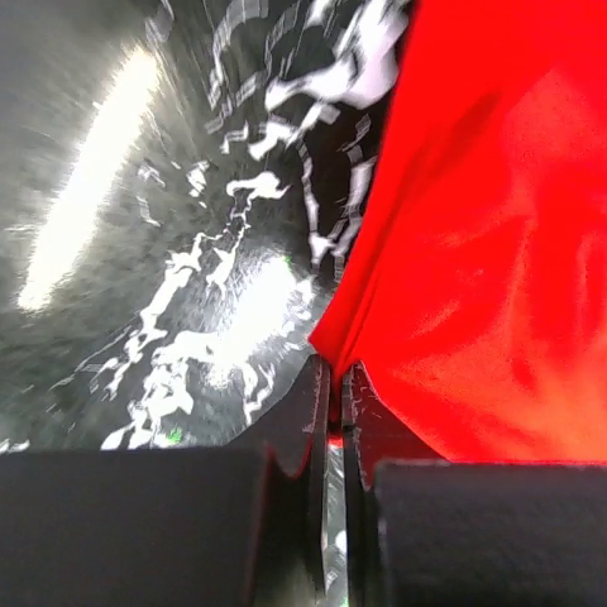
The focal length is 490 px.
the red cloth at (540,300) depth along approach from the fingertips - 0.06 metres
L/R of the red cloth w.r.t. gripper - right
